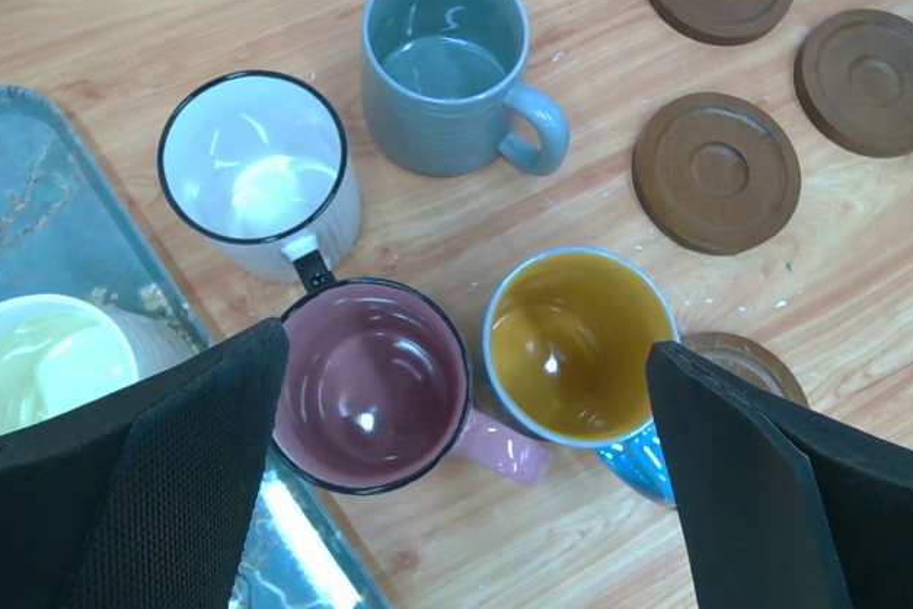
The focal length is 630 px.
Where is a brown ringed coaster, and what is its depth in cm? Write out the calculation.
Position in the image: (715, 160)
Edge pixels: (656, 114), (775, 233)
Apparent size = √((775 − 656)² + (233 − 114)²) = 168 px
Real size ≈ 10.8 cm
Depth = focal length × real size ÷ apparent size = 630 × 10.8 ÷ 168 = 40.5 cm
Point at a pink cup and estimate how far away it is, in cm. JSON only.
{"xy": [376, 413], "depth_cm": 36.1}
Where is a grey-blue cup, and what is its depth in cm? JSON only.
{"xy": [444, 22], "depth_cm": 39.7}
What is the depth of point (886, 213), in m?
0.417
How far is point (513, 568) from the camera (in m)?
0.348
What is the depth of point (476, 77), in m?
0.415
